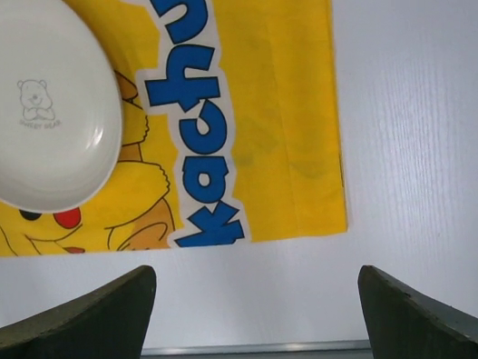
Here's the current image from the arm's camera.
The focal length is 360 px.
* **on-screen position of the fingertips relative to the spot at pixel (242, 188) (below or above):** below
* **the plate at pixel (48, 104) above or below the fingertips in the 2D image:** above
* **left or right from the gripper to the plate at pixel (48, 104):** left
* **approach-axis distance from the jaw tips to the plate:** 21cm
